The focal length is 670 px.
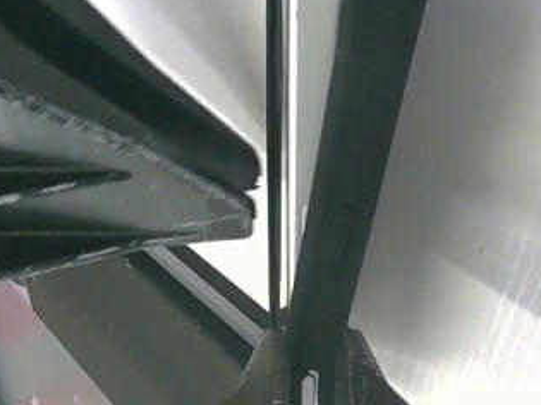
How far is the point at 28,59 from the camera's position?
14.2 centimetres

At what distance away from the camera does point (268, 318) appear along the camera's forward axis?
23.6 cm

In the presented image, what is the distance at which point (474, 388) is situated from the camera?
166mm

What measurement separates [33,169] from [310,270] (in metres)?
0.076

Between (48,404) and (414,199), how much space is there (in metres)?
0.472

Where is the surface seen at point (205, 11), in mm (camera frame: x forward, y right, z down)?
(204, -19, -56)

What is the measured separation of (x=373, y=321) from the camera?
190mm

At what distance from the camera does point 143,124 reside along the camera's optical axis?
158 mm

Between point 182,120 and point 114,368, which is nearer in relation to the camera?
point 182,120

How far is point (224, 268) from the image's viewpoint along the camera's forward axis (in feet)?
0.818

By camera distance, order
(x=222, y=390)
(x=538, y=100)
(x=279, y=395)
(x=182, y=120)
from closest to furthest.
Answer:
1. (x=279, y=395)
2. (x=538, y=100)
3. (x=182, y=120)
4. (x=222, y=390)

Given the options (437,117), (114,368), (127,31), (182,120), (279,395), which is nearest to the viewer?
(279,395)

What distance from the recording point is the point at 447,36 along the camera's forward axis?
0.459ft

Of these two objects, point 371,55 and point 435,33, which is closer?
point 371,55

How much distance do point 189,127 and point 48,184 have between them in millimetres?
36

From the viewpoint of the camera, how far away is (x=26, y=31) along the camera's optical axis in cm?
14.8

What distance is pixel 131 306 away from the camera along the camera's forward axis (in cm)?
32.5

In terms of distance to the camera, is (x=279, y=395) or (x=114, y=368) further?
(x=114, y=368)

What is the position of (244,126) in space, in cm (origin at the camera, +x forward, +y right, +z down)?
(20.9, -0.8, -2.3)

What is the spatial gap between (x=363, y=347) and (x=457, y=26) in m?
0.068

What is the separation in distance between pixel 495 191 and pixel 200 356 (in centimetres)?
17.6

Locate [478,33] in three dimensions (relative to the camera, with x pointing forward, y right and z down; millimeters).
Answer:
(134, 42, -34)

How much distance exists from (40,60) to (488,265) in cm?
10.6
